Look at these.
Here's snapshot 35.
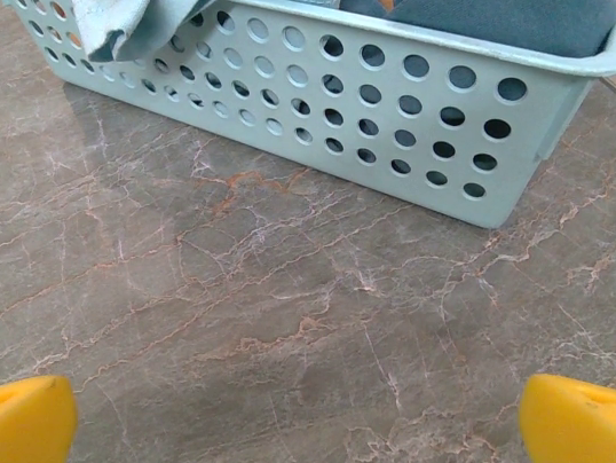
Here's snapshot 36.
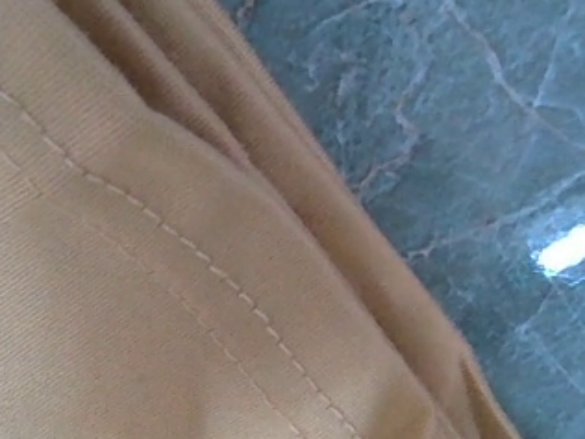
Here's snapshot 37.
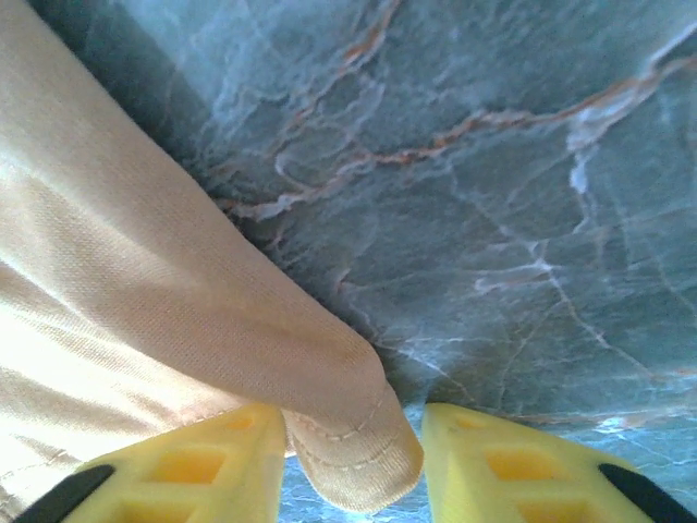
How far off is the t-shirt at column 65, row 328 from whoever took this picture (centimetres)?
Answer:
8.2 cm
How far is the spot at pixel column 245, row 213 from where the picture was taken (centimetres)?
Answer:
6.1 cm
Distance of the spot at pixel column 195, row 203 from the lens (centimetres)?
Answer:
5.7 cm
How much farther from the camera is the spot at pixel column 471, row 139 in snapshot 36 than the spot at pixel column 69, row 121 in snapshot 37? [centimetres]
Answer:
3.9 cm
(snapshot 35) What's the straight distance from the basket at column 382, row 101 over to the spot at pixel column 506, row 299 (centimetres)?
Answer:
8.7 cm
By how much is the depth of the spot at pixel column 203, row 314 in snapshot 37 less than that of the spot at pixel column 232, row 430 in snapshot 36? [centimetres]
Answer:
2.8 cm
